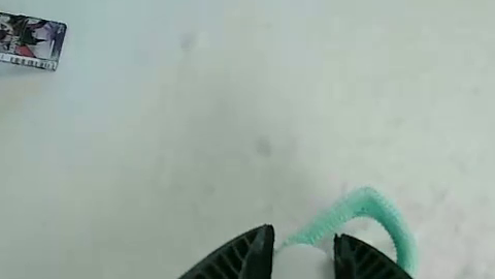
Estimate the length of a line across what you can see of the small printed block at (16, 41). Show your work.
Actual size ≈ 4.6 cm
Edges: (13, 63), (22, 14)
Apparent size = √((22 − 13)² + (63 − 14)²) = 50 px
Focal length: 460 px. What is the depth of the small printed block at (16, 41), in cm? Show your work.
Distance from the camera = focal length × actual size ÷ apparent size = 460 × 4.6 ÷ 50 = 42.3 cm
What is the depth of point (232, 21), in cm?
40.1
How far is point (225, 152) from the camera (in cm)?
36.9
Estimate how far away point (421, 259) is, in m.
0.326
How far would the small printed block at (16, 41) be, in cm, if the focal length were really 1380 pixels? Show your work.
Distance from the camera = focal length × actual size ÷ apparent size = 1380 × 4.6 ÷ 50 = 127.0 cm
